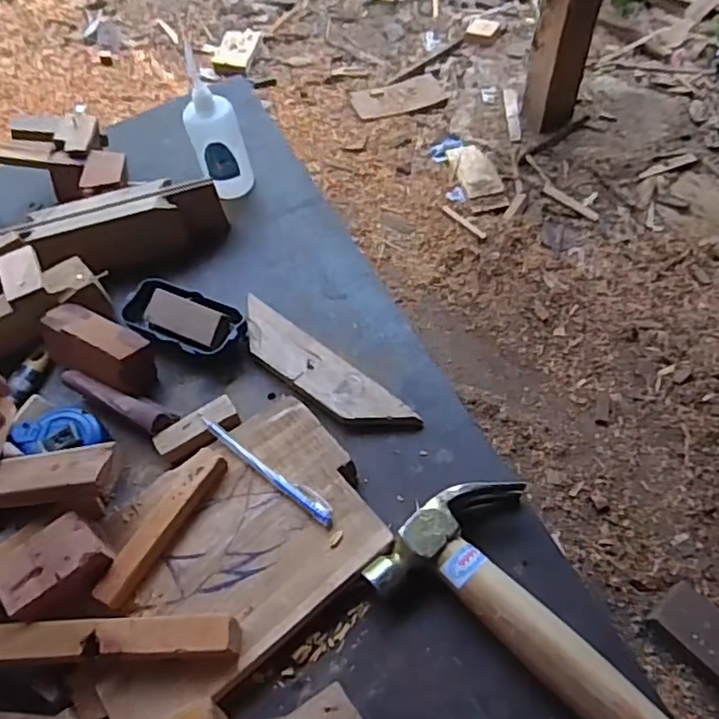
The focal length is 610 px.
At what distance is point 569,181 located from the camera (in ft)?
5.72

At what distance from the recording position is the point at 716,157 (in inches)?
70.77

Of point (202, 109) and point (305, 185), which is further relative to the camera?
point (305, 185)

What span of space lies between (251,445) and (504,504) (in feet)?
0.64

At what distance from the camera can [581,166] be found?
1.77 m

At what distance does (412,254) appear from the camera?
163.3 centimetres

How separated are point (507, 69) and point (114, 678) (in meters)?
2.06

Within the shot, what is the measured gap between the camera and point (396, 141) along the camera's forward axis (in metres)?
1.87

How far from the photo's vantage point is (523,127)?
6.100 feet

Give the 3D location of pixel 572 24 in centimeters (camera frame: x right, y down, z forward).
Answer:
(51.4, -78.0, 161.8)

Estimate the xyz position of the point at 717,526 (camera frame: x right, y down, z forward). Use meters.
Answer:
(0.710, 0.334, 1.144)

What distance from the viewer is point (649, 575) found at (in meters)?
1.09

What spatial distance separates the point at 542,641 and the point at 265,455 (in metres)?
0.23

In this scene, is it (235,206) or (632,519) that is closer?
(235,206)

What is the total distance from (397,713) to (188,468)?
0.735ft

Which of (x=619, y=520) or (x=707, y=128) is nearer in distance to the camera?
(x=619, y=520)

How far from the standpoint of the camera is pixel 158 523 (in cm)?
40.8

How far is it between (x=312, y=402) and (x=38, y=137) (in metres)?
0.40

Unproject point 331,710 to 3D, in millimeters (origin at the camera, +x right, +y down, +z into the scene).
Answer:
(-16, 202, 318)

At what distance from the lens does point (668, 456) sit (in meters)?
1.24

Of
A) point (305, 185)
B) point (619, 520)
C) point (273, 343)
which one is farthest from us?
point (619, 520)

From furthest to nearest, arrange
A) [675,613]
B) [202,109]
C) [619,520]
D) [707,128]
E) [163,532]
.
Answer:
[707,128], [619,520], [675,613], [202,109], [163,532]

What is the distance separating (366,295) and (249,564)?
10.35 inches
